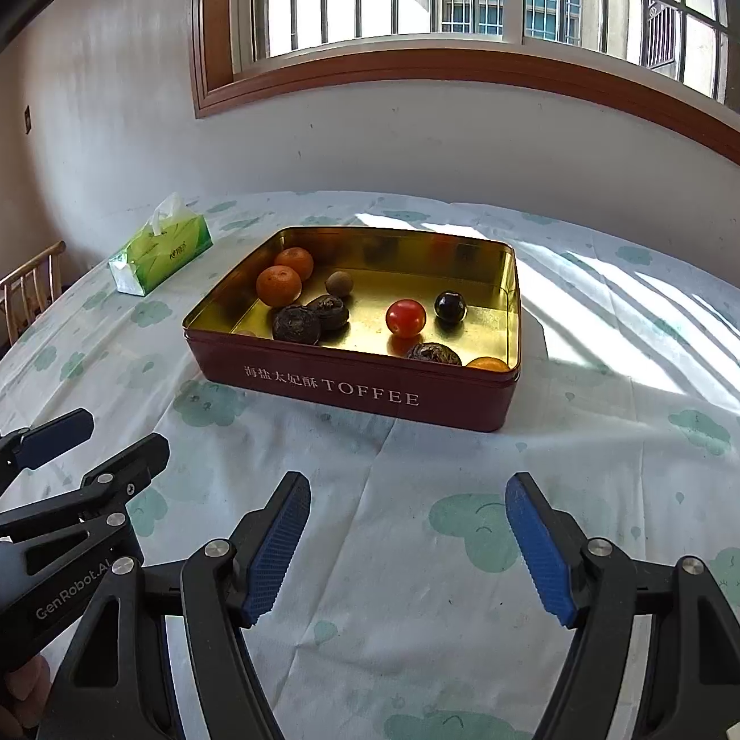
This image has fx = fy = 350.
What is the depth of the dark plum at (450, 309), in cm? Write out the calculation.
Physical span ≈ 2.9 cm
Edges: (450, 291), (450, 325)
Apparent span = 325 - 291 = 34 px
Depth = focal length × physical span / apparent span = 350 × 2.9 / 34 = 29.9 cm
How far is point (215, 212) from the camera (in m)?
0.548
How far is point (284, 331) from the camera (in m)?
0.252
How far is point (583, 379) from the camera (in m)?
0.249
